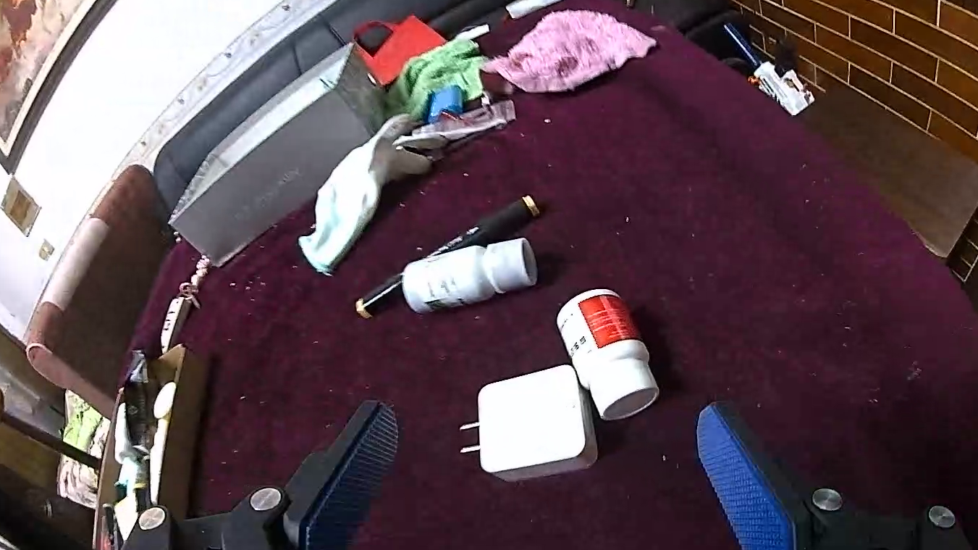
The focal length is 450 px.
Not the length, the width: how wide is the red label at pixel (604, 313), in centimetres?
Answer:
approx. 2.1 cm
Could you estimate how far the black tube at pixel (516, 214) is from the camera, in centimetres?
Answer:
approx. 29.4 cm
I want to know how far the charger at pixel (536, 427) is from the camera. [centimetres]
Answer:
approx. 19.0 cm
